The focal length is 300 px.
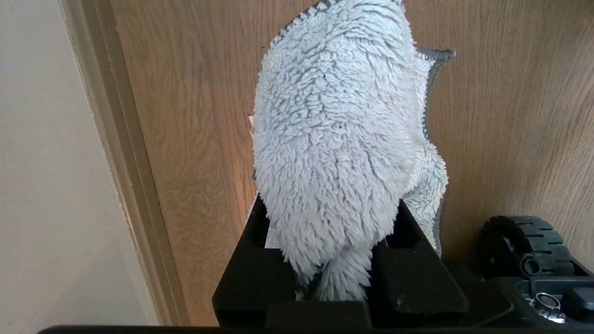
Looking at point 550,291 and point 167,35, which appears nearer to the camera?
point 550,291

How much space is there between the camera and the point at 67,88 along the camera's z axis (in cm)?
34.8

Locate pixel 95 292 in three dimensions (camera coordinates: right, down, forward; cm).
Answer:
(-26.4, 15.9, 40.0)

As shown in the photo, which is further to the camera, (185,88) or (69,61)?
(185,88)

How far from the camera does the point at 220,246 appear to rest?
57.4 centimetres

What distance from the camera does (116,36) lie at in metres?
0.41

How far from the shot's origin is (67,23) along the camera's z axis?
13.59 inches

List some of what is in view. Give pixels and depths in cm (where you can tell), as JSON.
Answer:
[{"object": "floor", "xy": [510, 116], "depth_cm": 46.0}, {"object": "cloth", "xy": [334, 116]}]

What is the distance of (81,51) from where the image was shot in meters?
0.36

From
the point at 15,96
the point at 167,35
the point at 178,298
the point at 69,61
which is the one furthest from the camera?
the point at 178,298

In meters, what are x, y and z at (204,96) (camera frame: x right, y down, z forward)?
(-0.136, -0.113, 0.454)

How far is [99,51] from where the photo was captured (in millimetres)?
382

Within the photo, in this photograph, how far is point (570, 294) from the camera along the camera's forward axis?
0.34 meters

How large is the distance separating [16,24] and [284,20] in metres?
0.28

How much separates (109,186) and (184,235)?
0.580 ft

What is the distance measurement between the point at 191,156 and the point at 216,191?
7.4 centimetres

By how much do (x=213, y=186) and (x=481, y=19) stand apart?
469 millimetres

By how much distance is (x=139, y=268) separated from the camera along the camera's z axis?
49.5 cm
